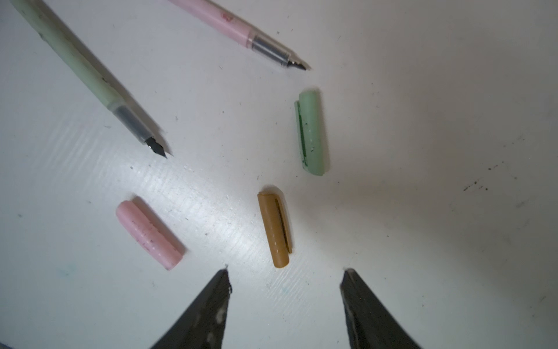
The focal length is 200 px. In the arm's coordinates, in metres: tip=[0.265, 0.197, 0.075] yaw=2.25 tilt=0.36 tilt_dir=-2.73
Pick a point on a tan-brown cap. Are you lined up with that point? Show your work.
Tan-brown cap: pixel (275, 230)
Going straight down, the gripper lands at: (276, 230)
Error right in the picture ~ -0.001 m
Error up in the picture ~ 0.001 m
Picture right, in the arm's axes = (cos(yaw), sin(yaw)) = (cos(2.25), sin(2.25)) = (-0.628, 0.778)
Picture up, in the arm's axes = (-sin(yaw), cos(yaw)) = (-0.778, -0.628)
Move = error right * picture right + error up * picture up = -0.001 * (-0.628, 0.778) + 0.001 * (-0.778, -0.628) = (0.000, -0.001) m
Target = tip + move = (0.265, 0.197) + (0.000, -0.001) = (0.265, 0.196) m
Distance to move = sqrt(0.000**2 + (-0.001)**2) = 0.001 m
Lined up (within 0.02 m)? 0.001 < 0.02, so yes
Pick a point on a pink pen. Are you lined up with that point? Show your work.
Pink pen: pixel (223, 21)
Going straight down, the gripper lands at: (276, 230)
Error right in the picture ~ -0.035 m
Error up in the picture ~ 0.139 m
Picture right, in the arm's axes = (cos(yaw), sin(yaw)) = (cos(2.25), sin(2.25)) = (-0.628, 0.778)
Picture up, in the arm's axes = (-sin(yaw), cos(yaw)) = (-0.778, -0.628)
Move = error right * picture right + error up * picture up = -0.035 * (-0.628, 0.778) + 0.139 * (-0.778, -0.628) = (-0.086, -0.115) m
Target = tip + move = (0.265, 0.197) + (-0.086, -0.115) = (0.179, 0.082) m
Distance to move = sqrt((-0.086)**2 + (-0.115)**2) = 0.144 m
Lined up (within 0.02 m)? 0.144 >= 0.02, so no
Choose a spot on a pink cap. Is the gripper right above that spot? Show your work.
Pink cap: pixel (150, 234)
Going straight down, the gripper lands at: (276, 230)
Error right in the picture ~ -0.093 m
Error up in the picture ~ 0.001 m
Picture right, in the arm's axes = (cos(yaw), sin(yaw)) = (cos(2.25), sin(2.25)) = (-0.628, 0.778)
Picture up, in the arm's axes = (-sin(yaw), cos(yaw)) = (-0.778, -0.628)
Move = error right * picture right + error up * picture up = -0.093 * (-0.628, 0.778) + 0.001 * (-0.778, -0.628) = (0.058, -0.073) m
Target = tip + move = (0.265, 0.197) + (0.058, -0.073) = (0.323, 0.124) m
Distance to move = sqrt(0.058**2 + (-0.073)**2) = 0.093 m
Lined up (within 0.02 m)? 0.093 >= 0.02, so no
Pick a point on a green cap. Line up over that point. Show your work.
Green cap: pixel (312, 133)
Going straight down, the gripper lands at: (276, 230)
Error right in the picture ~ 0.026 m
Error up in the picture ~ 0.069 m
Picture right, in the arm's axes = (cos(yaw), sin(yaw)) = (cos(2.25), sin(2.25)) = (-0.628, 0.778)
Picture up, in the arm's axes = (-sin(yaw), cos(yaw)) = (-0.778, -0.628)
Move = error right * picture right + error up * picture up = 0.026 * (-0.628, 0.778) + 0.069 * (-0.778, -0.628) = (-0.070, -0.023) m
Target = tip + move = (0.265, 0.197) + (-0.070, -0.023) = (0.195, 0.174) m
Distance to move = sqrt((-0.070)**2 + (-0.023)**2) = 0.074 m
Already lined up (within 0.02 m)? 0.074 >= 0.02, so no
